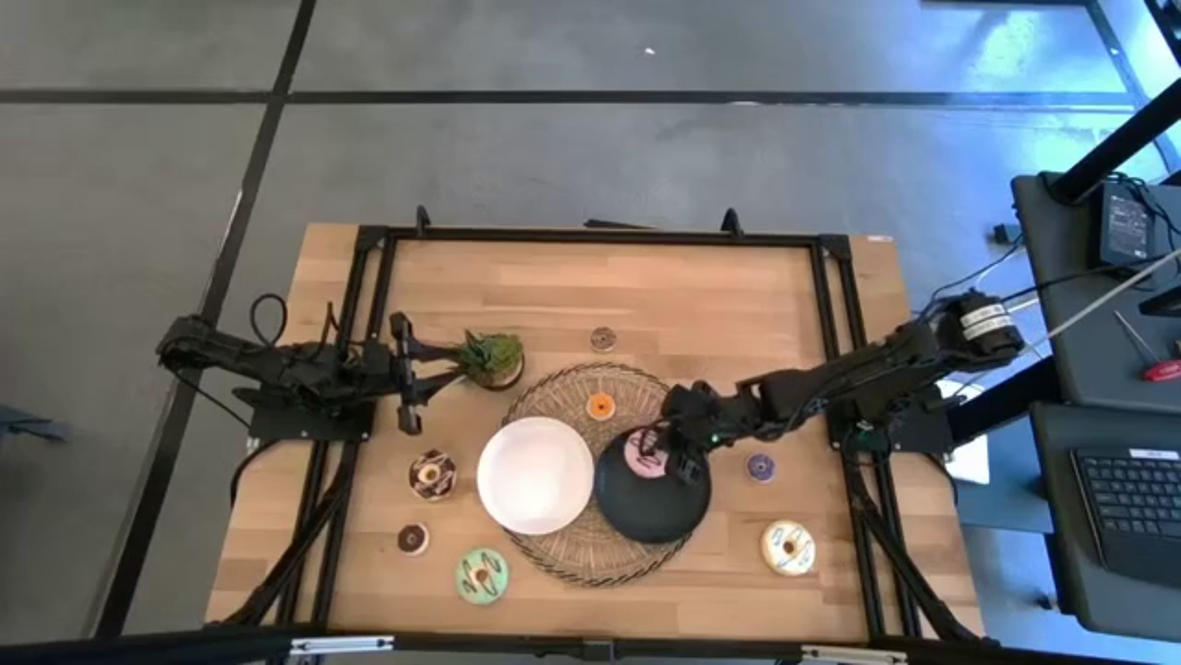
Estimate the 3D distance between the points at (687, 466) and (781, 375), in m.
0.195
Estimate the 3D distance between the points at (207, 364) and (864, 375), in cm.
99.3
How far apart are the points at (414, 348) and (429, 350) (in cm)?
2.2
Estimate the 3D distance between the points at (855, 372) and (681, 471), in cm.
28.0
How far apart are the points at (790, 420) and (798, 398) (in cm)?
3.3
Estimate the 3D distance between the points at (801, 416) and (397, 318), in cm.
59.2
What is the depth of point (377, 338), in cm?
81.7
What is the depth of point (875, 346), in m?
0.715
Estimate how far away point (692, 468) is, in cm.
87.3
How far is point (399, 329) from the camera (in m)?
0.872
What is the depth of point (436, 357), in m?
0.897
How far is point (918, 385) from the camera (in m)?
0.813
